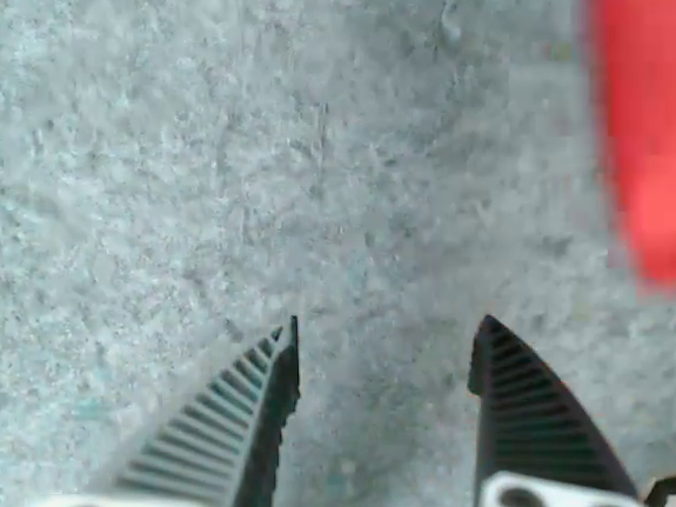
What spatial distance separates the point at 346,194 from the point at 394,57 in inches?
2.10

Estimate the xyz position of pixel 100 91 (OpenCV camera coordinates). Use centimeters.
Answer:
(-8.6, -5.9, 19.3)

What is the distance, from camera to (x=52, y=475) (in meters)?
0.27

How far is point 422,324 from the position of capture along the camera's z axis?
0.23 meters

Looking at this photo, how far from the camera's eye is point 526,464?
3.22 inches

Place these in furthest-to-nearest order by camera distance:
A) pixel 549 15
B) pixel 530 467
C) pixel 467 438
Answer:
pixel 467 438
pixel 549 15
pixel 530 467

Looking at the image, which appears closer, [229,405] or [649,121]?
[229,405]

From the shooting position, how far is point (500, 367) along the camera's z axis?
106 millimetres

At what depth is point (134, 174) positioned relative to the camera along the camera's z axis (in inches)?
8.11

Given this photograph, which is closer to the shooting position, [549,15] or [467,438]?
[549,15]

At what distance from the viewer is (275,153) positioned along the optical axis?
20.2cm

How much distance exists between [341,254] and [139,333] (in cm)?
9.6

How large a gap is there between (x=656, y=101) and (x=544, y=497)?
0.17 metres

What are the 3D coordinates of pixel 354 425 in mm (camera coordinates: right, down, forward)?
(8, 80, 251)

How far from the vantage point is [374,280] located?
0.22m

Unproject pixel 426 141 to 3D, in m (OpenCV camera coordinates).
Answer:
(0.033, -0.042, 0.199)

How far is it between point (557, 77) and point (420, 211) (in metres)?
0.07

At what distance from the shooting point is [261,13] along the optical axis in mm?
181

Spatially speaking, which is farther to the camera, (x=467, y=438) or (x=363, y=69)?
(x=467, y=438)

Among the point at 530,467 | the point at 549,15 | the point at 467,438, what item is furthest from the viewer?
the point at 467,438

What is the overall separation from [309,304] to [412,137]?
82 mm

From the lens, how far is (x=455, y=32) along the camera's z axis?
18.3 cm

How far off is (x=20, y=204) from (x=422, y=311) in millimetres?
168
